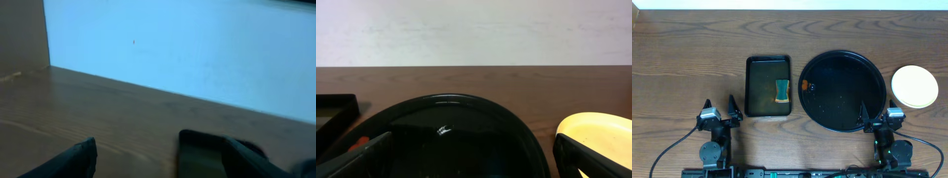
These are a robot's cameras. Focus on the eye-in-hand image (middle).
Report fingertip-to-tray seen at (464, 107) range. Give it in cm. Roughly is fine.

29 centimeters

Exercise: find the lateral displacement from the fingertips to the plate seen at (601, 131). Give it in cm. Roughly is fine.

25 centimeters to the right

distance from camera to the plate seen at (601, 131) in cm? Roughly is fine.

31 centimeters

